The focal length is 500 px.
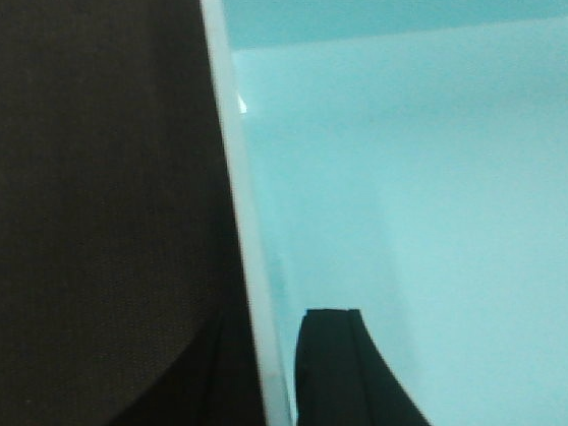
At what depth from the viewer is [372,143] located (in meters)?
0.195

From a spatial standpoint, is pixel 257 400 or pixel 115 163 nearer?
pixel 257 400

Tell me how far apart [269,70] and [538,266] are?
13.7cm

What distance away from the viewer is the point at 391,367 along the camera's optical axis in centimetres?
20.3

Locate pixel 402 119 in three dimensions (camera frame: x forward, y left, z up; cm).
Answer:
(19.7, -4.6, 3.7)

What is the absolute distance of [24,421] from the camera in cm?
21.0

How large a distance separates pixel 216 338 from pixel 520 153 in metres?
0.160

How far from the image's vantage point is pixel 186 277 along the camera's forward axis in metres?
0.228

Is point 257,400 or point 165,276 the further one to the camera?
point 165,276

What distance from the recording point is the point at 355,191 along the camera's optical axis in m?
0.193

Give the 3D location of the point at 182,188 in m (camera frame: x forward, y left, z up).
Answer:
(0.234, 0.047, 0.011)

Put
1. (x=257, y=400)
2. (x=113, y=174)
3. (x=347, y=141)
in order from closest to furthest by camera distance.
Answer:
(x=257, y=400) < (x=347, y=141) < (x=113, y=174)

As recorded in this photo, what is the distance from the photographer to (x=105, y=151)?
0.772 feet

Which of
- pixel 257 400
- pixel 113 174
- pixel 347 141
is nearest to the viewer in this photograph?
pixel 257 400

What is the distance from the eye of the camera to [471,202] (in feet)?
0.650

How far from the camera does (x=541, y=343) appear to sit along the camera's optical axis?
0.654 ft

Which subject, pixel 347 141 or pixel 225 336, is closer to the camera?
pixel 225 336

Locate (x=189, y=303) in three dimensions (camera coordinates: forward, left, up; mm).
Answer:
(226, 42, -40)

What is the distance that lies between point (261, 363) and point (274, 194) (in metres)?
0.122

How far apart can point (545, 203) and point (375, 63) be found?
0.090m

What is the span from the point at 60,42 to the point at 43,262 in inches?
4.17

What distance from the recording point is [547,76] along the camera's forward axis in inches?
8.41

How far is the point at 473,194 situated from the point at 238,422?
0.501ft
